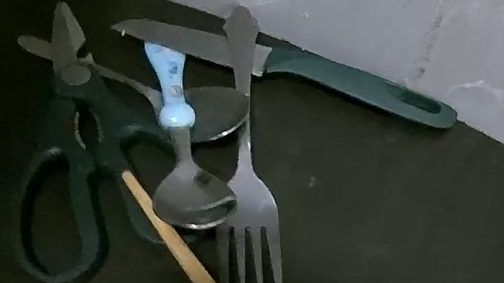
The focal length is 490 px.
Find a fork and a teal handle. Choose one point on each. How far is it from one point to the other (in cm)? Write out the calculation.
Fork: pixel (253, 218), depth ≈ 20.0 cm
Teal handle: pixel (348, 81), depth ≈ 24.4 cm
Gap across the image ≈ 8.5 cm
Depth gap = 24.4 − 20.0 = 4.4 cm
Total distance = √(gap across the image² + depth gap²) = √(8.5² + 4.4²) = 9.6 cm
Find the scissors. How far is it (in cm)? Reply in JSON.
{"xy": [80, 90], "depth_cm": 23.3}
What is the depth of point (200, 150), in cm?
22.0
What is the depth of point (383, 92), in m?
0.240
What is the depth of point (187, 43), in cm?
25.7
